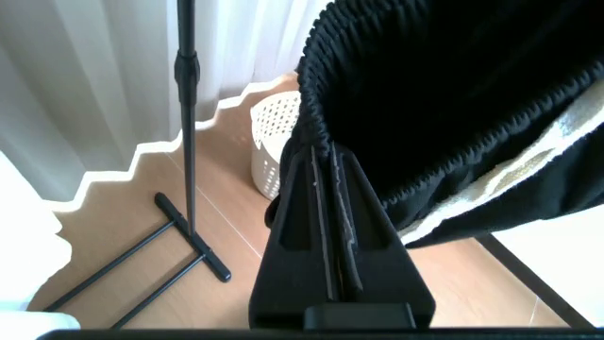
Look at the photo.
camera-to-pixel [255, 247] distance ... 1199 mm
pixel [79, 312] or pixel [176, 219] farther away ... pixel [176, 219]
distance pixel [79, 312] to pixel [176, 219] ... 401 mm
